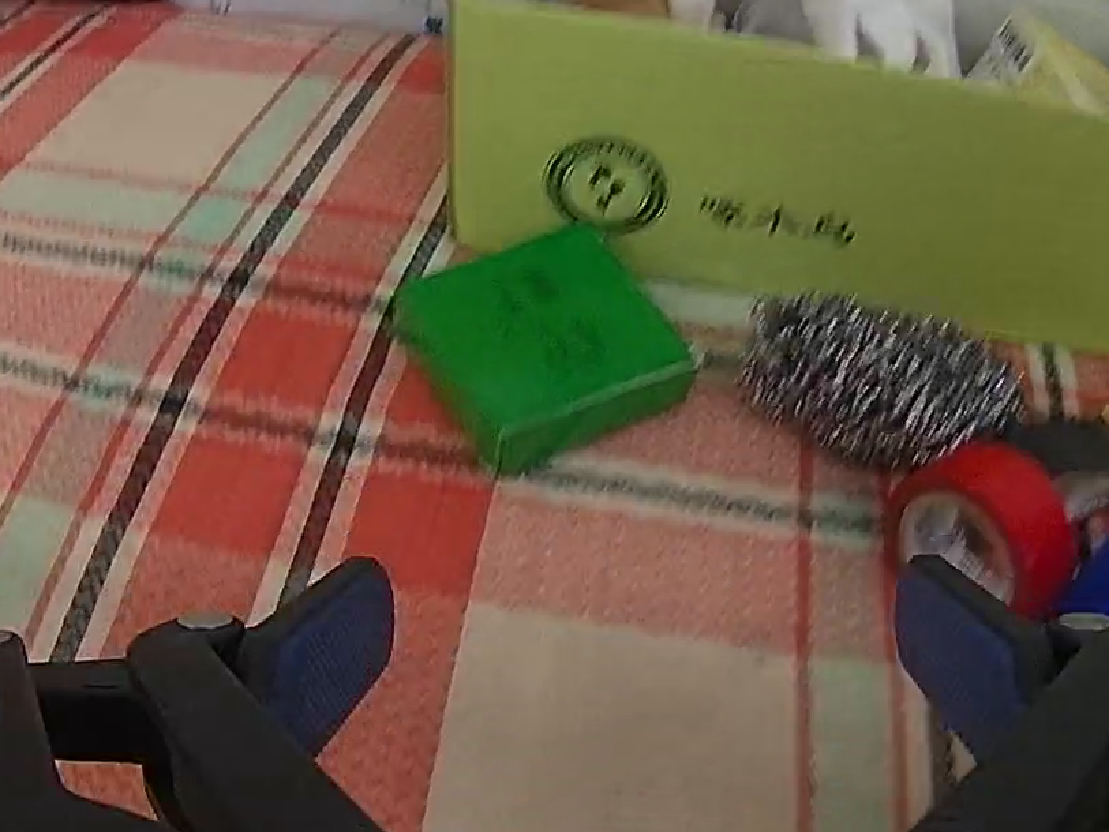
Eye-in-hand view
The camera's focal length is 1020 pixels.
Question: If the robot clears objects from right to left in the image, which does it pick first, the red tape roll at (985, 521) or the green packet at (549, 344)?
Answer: the red tape roll

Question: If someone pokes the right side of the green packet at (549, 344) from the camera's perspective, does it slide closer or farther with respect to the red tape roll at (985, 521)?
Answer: farther

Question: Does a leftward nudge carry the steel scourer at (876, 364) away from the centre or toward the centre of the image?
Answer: toward the centre

